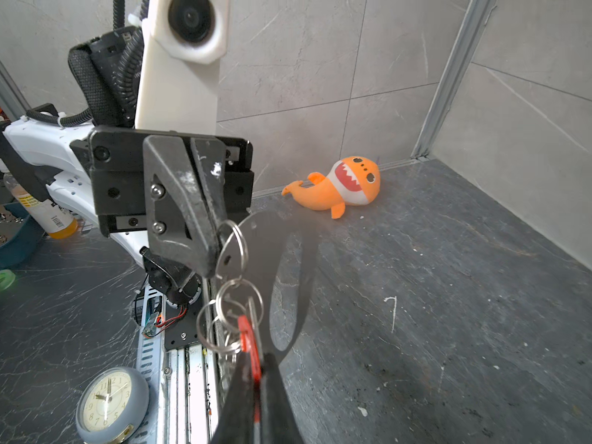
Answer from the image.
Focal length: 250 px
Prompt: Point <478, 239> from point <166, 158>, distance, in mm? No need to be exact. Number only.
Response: 665

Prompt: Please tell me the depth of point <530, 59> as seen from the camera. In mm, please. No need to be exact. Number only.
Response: 608

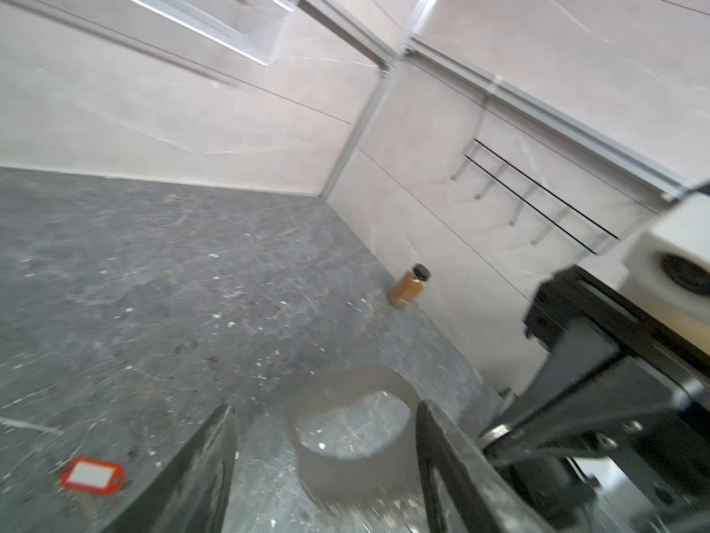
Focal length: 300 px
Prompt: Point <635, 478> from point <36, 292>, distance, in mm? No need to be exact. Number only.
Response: 544

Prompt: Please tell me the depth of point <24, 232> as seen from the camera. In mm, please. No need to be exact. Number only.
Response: 354

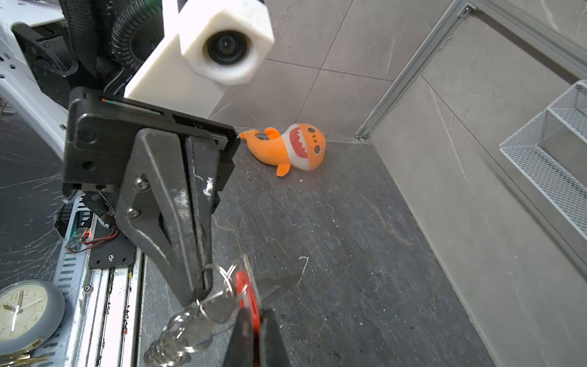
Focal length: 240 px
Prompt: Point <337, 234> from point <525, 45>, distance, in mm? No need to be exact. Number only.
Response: 539

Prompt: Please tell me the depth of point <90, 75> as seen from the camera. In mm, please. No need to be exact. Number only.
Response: 161

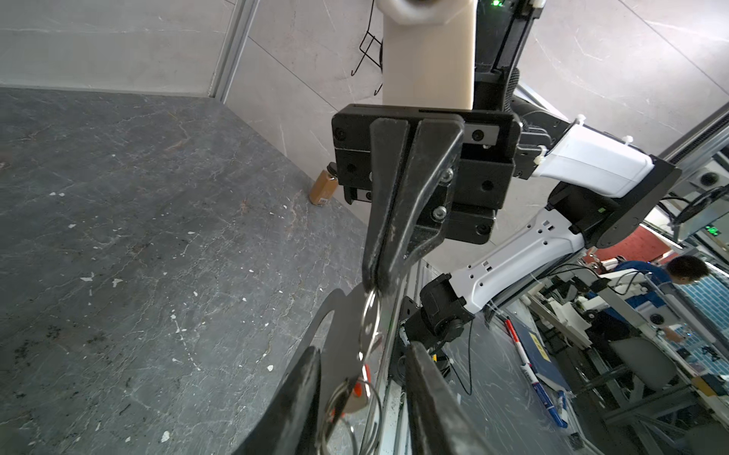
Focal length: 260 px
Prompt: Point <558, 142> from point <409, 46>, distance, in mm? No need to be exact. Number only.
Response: 224

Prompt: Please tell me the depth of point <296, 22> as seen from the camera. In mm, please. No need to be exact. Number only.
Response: 671

